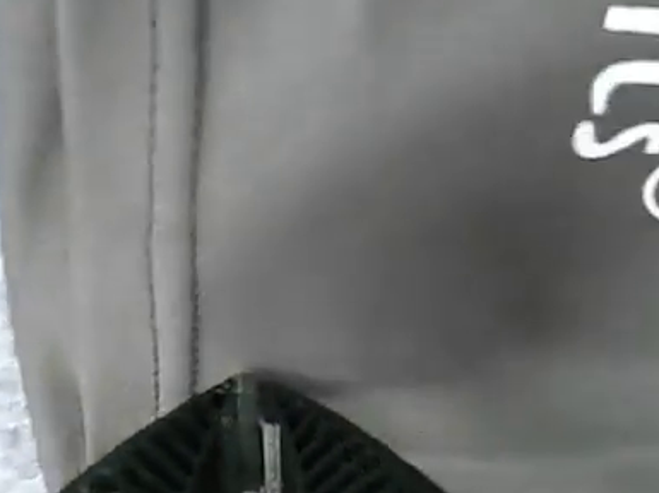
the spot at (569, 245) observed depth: 11.8 cm
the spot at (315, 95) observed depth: 10.5 cm
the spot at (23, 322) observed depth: 12.2 cm
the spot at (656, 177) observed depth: 11.5 cm
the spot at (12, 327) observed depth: 12.4 cm
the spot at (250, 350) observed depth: 12.3 cm
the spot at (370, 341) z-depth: 12.4 cm
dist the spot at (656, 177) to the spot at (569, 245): 1.5 cm
